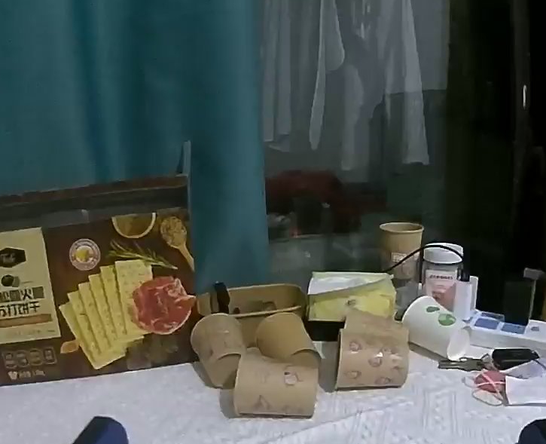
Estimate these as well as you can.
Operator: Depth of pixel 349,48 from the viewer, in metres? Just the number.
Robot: 1.268
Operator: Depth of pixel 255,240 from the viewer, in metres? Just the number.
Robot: 0.735
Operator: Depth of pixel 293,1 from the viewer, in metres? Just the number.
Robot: 1.153
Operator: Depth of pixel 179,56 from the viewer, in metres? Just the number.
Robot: 0.645
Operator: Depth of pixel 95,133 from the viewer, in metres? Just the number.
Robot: 0.672
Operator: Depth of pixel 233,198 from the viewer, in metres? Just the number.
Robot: 0.698
